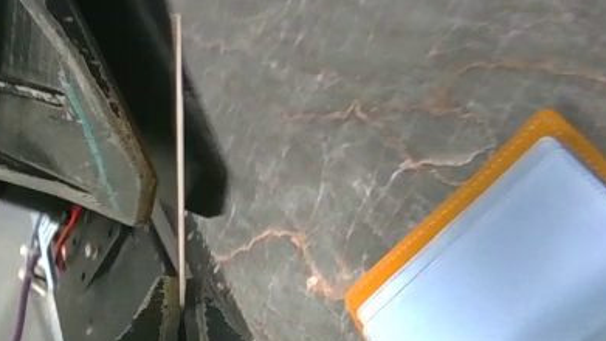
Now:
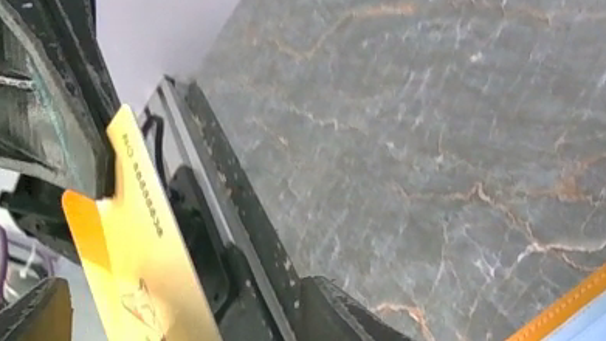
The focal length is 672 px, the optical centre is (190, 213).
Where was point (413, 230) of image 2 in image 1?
[294, 152]
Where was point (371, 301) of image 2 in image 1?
[256, 229]
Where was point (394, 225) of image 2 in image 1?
[277, 149]
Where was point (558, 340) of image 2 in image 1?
[426, 258]
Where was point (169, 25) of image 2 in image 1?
out of view
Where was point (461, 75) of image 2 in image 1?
out of view
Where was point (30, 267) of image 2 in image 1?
out of view
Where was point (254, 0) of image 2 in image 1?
out of view
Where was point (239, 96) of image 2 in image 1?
hidden
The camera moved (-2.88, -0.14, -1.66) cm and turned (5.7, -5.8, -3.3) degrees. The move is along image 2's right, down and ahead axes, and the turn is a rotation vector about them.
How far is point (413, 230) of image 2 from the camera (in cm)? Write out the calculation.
Same point in image 1: (294, 152)
Lens distortion: small
Without the rotation = (294, 152) rotated by (-5.7, 5.8, 3.3) degrees = (366, 227)
Disparity in x = 366 − 413 = -47 px
Pixels from centre = 366 − 190 = 176 px
Depth = (focal length × move right − pixels from centre × move ahead) ÷ disparity = (672 × (-2.88) − 176 × (-1.66)) ÷ (-47) = (-1935.36 − (-292.16)) ÷ (-47) = -1643.2 ÷ (-47) = 35.0 cm
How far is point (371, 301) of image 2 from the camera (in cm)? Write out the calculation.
Same point in image 1: (256, 229)
Lens distortion: small
Without the rotation = (256, 229) rotated by (-5.7, 5.8, 3.3) degrees = (323, 303)
Disparity in x = 323 − 371 = -48 px
Pixels from centre = 323 − 190 = 133 px
Depth = (focal length × move right − pixels from centre × move ahead) ÷ disparity = (672 × (-2.88) − 133 × (-1.66)) ÷ (-48) = (-1935.36 − (-220.78)) ÷ (-48) = -1714.58 ÷ (-48) = 35.7 cm
